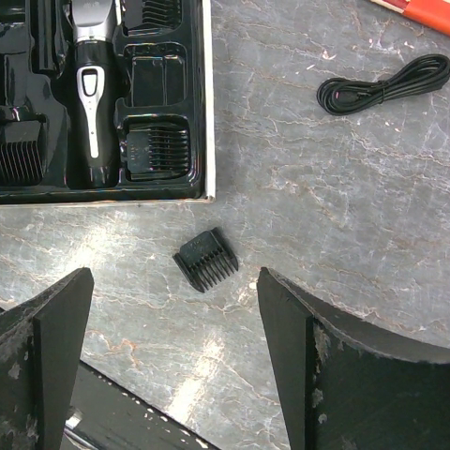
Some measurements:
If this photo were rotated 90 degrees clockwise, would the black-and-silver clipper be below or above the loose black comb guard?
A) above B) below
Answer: A
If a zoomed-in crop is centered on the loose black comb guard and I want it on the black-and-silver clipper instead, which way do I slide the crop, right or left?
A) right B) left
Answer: B
